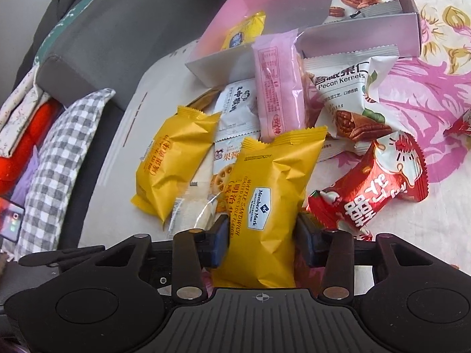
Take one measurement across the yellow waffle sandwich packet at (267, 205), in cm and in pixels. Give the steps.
True span: about 3.9 cm
Edges: (225, 197), (297, 212)
Span in pixels = sqrt((297 - 225)^2 + (212 - 197)^2) = 74 px
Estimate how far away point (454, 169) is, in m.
0.126
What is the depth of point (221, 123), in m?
0.228
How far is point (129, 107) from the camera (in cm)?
39.8
